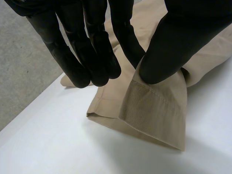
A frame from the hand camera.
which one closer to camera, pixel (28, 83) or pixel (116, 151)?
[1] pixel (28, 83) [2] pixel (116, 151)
[2] pixel (116, 151)
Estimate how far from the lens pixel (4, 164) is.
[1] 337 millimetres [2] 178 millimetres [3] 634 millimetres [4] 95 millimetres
[1] 337 millimetres
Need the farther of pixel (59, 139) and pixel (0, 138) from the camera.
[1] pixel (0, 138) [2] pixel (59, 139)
[1] pixel (0, 138)
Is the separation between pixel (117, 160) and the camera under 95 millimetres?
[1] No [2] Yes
[1] No
